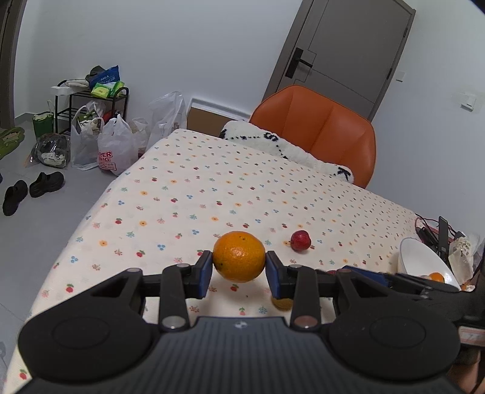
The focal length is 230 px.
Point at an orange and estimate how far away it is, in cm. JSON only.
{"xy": [238, 253], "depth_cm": 14.3}
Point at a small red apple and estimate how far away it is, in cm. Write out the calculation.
Position in the image: (300, 241)
Endpoints: (290, 244), (309, 237)
Span in pixels = sqrt((309 - 290)**2 + (244 - 237)**2) = 20 px
Physical span ~ 2.3 cm
Distance = focal length * physical span / span in pixels = 230 * 2.3 / 20 = 26.4 cm
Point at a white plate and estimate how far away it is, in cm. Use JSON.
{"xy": [418, 260], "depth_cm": 30.0}
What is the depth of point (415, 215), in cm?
54.0
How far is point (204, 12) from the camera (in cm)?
111.6
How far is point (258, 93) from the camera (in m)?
1.488
